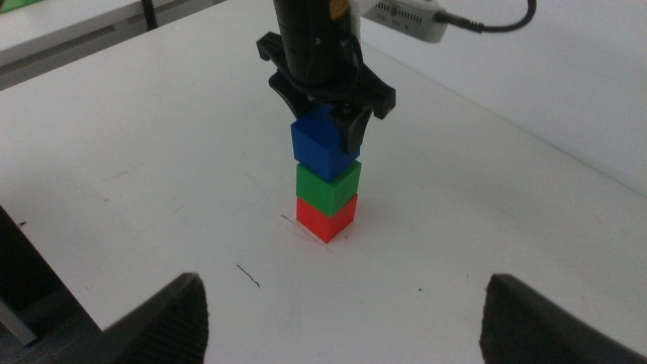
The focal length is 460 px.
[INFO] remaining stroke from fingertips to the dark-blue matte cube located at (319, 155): 31.3cm
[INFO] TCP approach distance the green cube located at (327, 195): 33.9cm
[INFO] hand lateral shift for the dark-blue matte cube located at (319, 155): 1.0cm left
